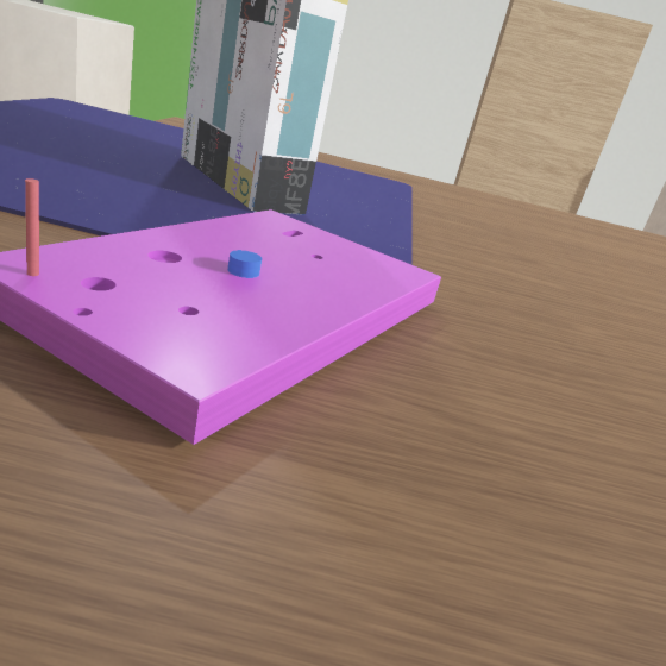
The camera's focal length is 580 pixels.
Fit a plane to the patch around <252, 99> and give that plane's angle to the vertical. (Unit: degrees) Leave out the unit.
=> 0
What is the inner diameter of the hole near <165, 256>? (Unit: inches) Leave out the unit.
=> 0.6
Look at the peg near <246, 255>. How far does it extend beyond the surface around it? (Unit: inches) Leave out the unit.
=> 0.3
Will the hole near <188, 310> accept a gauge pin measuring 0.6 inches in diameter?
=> no
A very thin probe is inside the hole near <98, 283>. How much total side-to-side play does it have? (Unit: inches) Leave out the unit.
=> 0.5
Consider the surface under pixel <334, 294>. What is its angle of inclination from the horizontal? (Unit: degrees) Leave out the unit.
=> 0
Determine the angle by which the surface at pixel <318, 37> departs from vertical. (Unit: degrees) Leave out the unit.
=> 0
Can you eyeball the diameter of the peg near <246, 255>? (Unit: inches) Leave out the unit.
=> 0.6
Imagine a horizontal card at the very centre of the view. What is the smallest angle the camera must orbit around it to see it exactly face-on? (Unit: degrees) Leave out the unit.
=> 65
